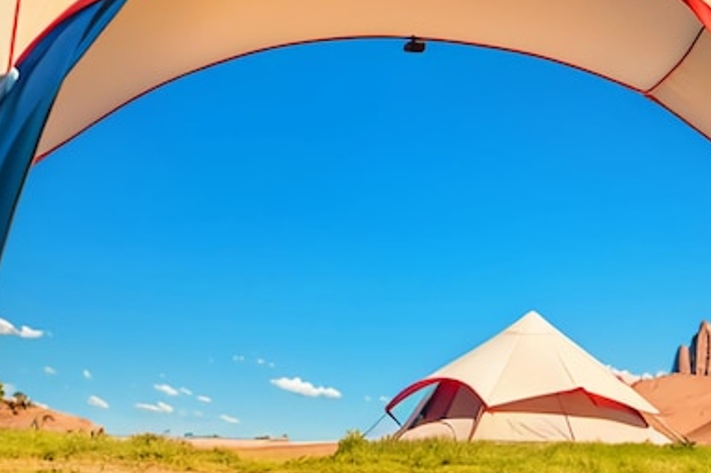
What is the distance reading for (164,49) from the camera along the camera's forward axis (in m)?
5.64

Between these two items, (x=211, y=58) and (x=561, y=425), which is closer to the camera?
(x=211, y=58)

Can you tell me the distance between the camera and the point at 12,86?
11.5 ft

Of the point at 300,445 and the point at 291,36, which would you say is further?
the point at 300,445

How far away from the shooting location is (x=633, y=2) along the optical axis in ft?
17.4

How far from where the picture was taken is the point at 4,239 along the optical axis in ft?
11.4

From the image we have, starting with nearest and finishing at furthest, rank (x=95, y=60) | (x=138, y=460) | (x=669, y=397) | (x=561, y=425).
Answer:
(x=95, y=60) → (x=138, y=460) → (x=561, y=425) → (x=669, y=397)

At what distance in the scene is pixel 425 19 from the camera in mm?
5980

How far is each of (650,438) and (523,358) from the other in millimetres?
1957

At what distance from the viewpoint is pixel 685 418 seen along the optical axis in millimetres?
23328

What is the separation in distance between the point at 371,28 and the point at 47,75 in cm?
290

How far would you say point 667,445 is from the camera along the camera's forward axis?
9.96 m

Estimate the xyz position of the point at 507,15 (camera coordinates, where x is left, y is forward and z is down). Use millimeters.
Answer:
(-1007, 5814, -1461)

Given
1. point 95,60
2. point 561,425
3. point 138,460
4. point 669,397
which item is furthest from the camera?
point 669,397

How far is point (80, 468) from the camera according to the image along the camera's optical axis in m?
5.85

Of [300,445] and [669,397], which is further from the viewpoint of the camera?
[669,397]

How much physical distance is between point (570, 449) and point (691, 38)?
4.88 m

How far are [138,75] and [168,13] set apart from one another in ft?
1.76

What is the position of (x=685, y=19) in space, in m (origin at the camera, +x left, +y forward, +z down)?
(-2.00, 5.24, -1.31)

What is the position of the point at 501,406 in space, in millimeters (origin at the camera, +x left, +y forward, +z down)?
(-1861, 11108, 2167)

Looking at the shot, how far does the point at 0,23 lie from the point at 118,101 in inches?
79.7

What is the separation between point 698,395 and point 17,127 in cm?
2646

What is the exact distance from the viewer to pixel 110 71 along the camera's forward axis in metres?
5.54
